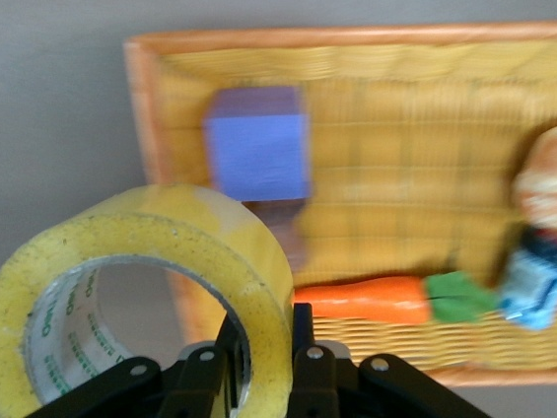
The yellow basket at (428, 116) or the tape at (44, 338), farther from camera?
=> The yellow basket is the more distant one.
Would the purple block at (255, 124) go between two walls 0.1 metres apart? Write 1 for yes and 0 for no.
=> 1
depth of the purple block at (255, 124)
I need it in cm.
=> Its depth is about 23.0 centimetres.
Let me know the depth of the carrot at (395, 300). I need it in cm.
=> That's 32.8 centimetres.
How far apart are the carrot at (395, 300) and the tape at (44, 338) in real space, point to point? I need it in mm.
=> 267 millimetres or so.
